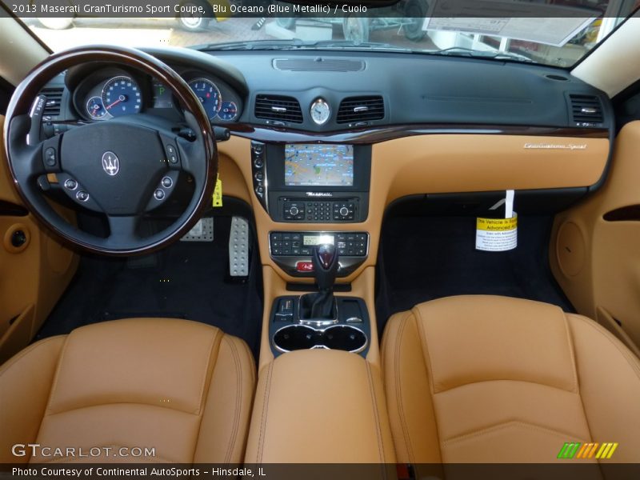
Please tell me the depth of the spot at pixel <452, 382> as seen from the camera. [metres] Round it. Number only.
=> 1.19
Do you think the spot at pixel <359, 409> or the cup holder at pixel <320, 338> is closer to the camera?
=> spot at pixel <359, 409>
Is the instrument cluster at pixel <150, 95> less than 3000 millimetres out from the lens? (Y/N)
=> Y
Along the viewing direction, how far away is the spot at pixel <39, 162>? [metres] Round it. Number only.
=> 1.16
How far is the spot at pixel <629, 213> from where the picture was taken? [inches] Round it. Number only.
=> 58
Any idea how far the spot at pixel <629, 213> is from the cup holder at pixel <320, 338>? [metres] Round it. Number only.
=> 0.76
